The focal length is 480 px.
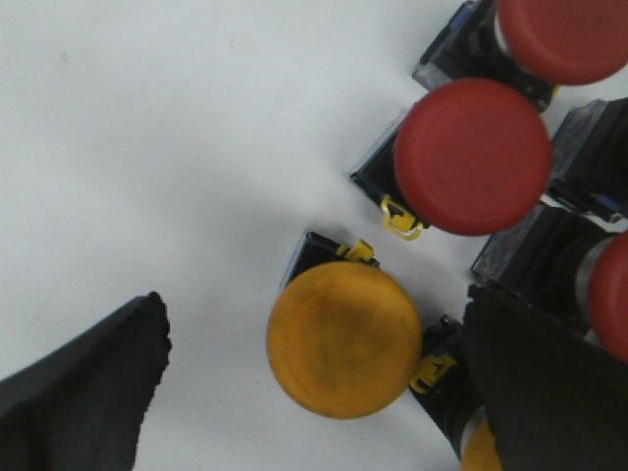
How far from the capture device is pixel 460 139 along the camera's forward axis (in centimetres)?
11.5

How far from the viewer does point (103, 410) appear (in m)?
0.081

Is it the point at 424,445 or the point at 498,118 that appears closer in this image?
the point at 498,118

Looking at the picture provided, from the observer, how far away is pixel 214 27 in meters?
0.183

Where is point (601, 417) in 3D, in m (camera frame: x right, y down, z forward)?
(0.039, 0.028, 0.067)

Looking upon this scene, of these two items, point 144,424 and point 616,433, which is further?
point 144,424

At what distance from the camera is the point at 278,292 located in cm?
18.9

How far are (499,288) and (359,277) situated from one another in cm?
8.1

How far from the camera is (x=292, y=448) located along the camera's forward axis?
0.192m

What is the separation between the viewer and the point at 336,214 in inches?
7.46

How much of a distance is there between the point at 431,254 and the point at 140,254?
0.373 feet

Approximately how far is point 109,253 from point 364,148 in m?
0.106

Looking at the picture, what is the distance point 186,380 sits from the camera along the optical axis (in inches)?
7.40

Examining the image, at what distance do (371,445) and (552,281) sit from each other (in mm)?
101

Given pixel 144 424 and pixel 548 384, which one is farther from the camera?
pixel 144 424

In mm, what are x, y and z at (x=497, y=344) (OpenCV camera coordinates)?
(36, 26, 97)

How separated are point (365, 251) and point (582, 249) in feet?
0.205

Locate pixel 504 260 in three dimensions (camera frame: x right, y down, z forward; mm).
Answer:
(68, 17, 173)

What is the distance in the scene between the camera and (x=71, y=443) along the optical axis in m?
0.071

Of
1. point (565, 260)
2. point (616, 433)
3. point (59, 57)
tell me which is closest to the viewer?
point (616, 433)

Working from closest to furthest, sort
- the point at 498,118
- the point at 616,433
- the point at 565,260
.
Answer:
the point at 616,433
the point at 498,118
the point at 565,260

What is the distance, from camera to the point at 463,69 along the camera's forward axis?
0.509ft

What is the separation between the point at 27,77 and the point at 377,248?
14.6cm
